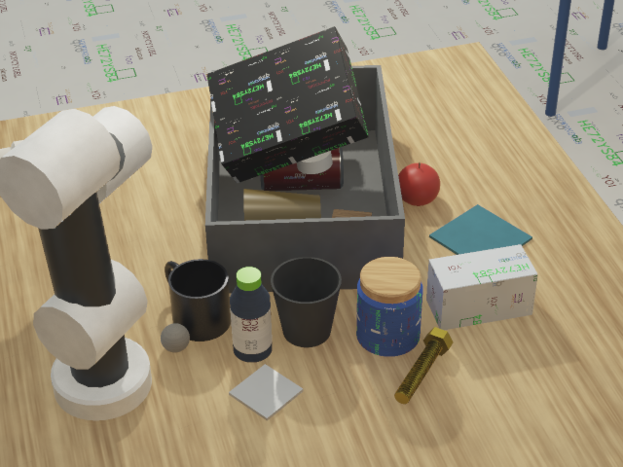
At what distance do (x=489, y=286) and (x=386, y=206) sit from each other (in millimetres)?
264

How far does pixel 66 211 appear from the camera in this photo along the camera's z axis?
1.31 metres

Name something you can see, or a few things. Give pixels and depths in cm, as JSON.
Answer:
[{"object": "box", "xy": [285, 105], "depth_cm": 174.5}, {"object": "tile", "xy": [478, 233], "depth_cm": 177.2}]

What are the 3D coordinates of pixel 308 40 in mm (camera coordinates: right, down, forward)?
(-5, -278, 1783)

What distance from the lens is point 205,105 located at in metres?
2.04

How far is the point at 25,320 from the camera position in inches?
64.85

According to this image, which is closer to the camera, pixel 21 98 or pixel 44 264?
pixel 44 264

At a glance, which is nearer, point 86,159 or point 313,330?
point 86,159

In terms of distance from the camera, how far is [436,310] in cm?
162.6

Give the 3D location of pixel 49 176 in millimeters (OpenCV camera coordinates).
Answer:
(-271, -59, 1282)

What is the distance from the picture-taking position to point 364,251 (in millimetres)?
1647

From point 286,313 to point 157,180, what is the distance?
1.383 ft

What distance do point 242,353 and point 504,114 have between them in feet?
2.26

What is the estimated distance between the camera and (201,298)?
1566mm

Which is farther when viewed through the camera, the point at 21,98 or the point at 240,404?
the point at 21,98

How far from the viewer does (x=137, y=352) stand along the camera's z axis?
5.081ft

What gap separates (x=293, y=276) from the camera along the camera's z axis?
5.288 feet
